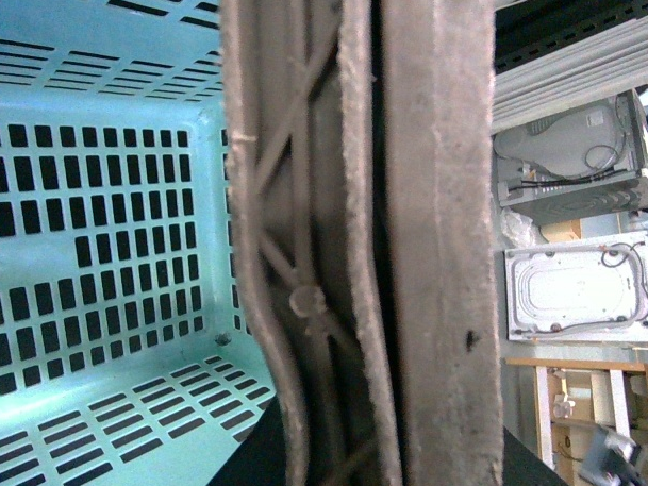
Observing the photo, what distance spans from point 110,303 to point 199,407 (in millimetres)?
99

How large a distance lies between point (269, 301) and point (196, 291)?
0.279 meters

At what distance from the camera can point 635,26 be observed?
23.50 inches

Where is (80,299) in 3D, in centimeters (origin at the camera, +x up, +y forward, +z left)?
(-3.9, 29.2, 16.9)

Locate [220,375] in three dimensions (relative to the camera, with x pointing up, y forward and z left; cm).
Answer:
(-10.4, 33.0, 8.1)

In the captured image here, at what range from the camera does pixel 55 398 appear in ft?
0.939

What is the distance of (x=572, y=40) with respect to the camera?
2.050 feet

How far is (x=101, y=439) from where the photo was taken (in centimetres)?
26.3

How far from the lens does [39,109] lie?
0.853ft

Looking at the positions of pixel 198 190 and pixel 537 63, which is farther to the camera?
pixel 537 63

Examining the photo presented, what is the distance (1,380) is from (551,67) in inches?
31.29

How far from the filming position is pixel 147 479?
9.22 inches

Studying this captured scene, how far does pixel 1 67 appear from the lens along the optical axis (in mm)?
211

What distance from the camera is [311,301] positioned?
8.1cm

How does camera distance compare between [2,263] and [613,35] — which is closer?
[2,263]

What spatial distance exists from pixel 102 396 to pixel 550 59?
2.436ft

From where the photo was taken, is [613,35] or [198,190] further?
[613,35]

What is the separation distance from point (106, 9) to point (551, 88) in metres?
0.751

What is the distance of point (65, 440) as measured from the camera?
26.2 centimetres

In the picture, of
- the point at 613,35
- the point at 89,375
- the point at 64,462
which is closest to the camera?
the point at 64,462

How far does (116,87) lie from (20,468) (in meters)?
0.228

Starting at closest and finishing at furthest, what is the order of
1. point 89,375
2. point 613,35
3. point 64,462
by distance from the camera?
point 64,462, point 89,375, point 613,35

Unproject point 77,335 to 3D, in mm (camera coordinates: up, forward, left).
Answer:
(-64, 293, 172)
